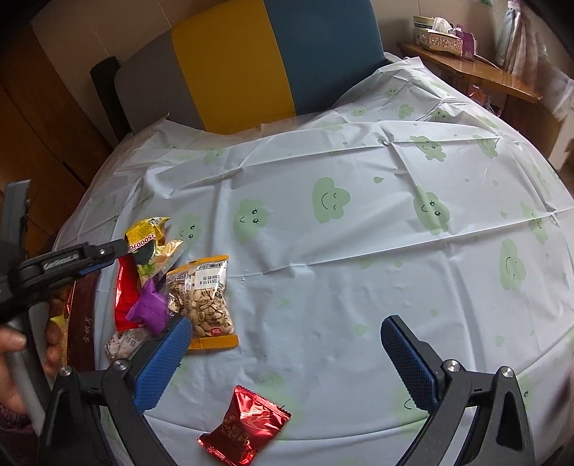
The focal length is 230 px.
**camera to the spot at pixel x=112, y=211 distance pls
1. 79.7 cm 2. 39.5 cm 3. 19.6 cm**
2. 39.5 cm

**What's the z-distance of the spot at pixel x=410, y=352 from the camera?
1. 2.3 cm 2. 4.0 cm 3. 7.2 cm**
3. 7.2 cm

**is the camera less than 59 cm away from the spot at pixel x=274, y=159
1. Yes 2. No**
1. Yes

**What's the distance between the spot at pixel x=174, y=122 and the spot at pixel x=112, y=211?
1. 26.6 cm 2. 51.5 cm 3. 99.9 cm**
2. 51.5 cm

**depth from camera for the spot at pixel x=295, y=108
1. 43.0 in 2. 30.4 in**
2. 30.4 in

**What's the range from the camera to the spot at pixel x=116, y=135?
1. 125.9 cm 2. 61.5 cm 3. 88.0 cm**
3. 88.0 cm

